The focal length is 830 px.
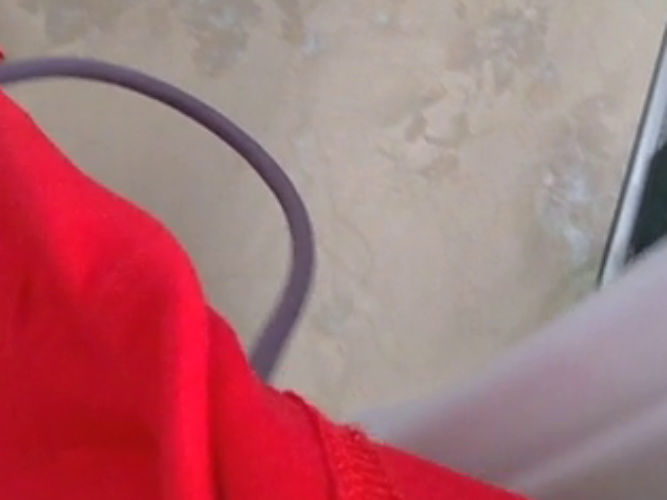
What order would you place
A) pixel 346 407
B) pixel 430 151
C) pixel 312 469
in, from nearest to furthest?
pixel 312 469
pixel 346 407
pixel 430 151

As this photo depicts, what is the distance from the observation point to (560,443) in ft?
0.329

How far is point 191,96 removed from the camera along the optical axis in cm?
44.5

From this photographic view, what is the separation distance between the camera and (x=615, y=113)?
18.86 inches

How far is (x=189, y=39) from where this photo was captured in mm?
457

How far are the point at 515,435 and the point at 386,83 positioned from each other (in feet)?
1.240

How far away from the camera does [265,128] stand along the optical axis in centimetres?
44.4

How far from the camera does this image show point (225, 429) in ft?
0.279

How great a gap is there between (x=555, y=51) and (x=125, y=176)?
0.262 metres

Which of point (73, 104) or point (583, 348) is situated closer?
point (583, 348)

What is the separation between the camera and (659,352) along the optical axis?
88 millimetres

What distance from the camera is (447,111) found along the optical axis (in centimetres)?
46.4

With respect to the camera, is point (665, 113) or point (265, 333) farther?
point (665, 113)

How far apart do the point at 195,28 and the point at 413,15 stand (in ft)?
0.422

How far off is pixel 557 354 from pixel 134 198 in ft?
1.145

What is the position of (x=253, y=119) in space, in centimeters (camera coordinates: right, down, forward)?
(-4.4, -7.1, 44.5)

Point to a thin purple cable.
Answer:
[301,248]

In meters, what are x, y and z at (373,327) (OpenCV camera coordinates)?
(0.020, 0.038, 0.414)
